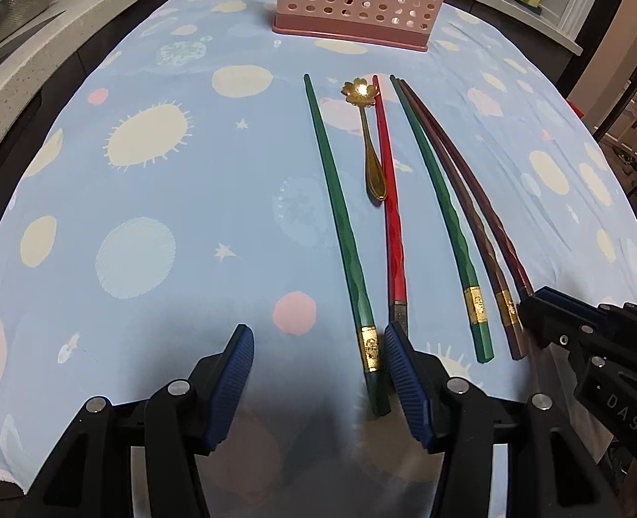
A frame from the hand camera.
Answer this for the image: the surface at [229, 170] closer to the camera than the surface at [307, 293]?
No
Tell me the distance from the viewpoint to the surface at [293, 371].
Its depth is about 11.9 centimeters.
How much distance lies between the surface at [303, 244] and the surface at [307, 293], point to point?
2.5 centimeters
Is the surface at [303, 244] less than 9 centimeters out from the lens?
No
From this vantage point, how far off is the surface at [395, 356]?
It's roughly 10.2 centimeters from the lens.
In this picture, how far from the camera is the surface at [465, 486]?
4.0 centimeters or so.
